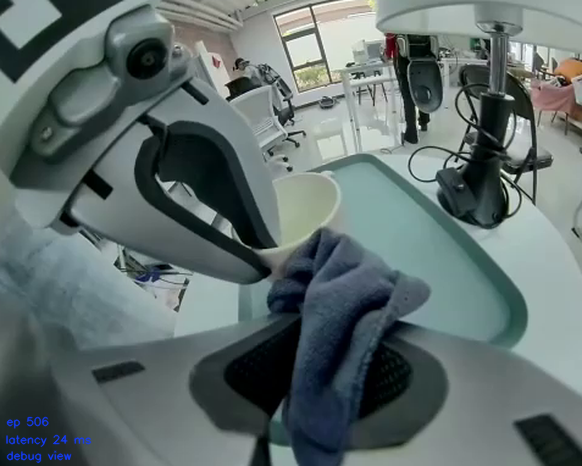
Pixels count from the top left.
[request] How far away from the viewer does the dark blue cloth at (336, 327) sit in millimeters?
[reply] ~74 mm
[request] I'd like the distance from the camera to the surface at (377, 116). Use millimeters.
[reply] ~2237 mm
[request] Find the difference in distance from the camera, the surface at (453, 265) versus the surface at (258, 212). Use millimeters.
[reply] ~37 mm
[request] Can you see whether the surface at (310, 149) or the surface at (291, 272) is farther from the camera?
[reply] The surface at (310, 149)
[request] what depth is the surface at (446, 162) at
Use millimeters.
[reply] ~167 mm
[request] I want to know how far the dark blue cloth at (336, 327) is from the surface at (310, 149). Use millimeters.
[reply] ~2232 mm
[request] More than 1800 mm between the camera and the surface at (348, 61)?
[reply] Yes
